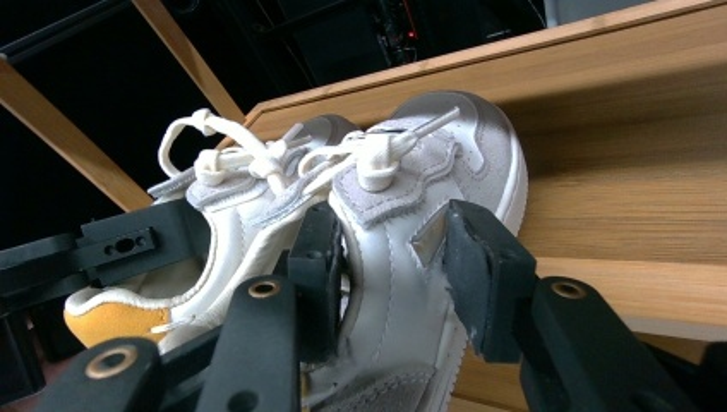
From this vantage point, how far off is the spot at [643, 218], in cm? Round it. I'd estimate 14 centimeters.
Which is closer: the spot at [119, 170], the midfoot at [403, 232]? It looks like the midfoot at [403, 232] is nearer.
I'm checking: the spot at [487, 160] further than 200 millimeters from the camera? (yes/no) No.
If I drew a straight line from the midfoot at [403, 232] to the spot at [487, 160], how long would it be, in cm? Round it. I get 6 centimeters.
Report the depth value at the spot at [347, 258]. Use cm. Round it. Estimated at 9 centimeters.
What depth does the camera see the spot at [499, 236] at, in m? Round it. That's 0.08 meters.
